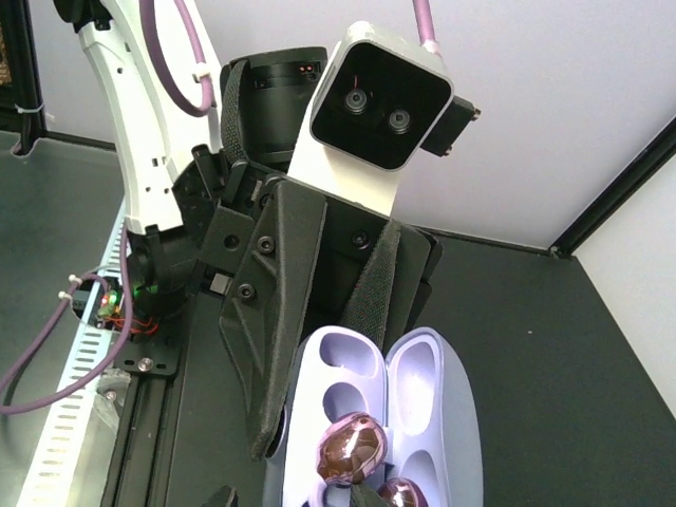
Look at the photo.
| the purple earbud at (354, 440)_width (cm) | 1.9 |
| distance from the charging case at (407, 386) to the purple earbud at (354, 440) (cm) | 2.8 |
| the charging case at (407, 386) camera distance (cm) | 12.9 |
